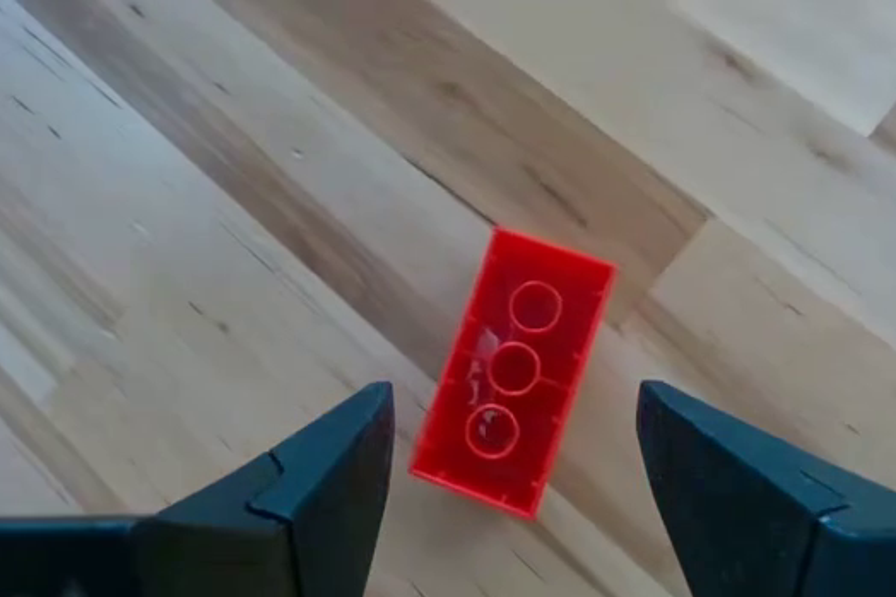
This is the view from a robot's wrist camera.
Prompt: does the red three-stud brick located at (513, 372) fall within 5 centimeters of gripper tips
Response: Yes.

